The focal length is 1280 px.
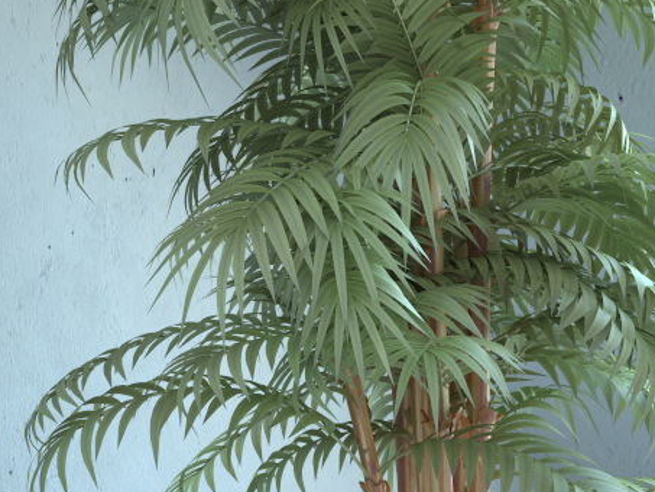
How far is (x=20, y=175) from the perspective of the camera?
241 cm

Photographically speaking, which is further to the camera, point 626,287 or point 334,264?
point 626,287

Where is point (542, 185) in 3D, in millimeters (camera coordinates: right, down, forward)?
(270, -75, 1678)

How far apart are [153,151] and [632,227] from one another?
4.10ft

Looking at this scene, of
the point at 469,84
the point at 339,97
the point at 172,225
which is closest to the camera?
the point at 469,84

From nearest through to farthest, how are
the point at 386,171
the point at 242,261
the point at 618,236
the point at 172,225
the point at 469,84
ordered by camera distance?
1. the point at 242,261
2. the point at 386,171
3. the point at 469,84
4. the point at 618,236
5. the point at 172,225

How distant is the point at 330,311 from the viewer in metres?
1.19

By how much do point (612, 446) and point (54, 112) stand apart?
157 centimetres

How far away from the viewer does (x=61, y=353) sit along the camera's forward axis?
2.44m

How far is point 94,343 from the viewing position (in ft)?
8.20

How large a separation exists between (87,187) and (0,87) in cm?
26

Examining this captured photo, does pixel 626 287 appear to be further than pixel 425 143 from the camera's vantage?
Yes

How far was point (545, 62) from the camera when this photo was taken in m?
1.94

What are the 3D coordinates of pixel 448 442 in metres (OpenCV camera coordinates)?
(0.13, 0.22, 1.45)

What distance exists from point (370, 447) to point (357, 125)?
0.44m

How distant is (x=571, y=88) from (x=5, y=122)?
3.82ft

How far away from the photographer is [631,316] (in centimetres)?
154

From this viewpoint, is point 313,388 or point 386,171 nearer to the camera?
point 386,171

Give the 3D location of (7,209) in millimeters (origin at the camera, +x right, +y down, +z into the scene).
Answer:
(-604, -71, 2385)

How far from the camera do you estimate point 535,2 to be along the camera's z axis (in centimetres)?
162

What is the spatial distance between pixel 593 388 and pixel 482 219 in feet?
0.76

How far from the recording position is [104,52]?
2575 mm

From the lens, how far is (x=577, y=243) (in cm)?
148
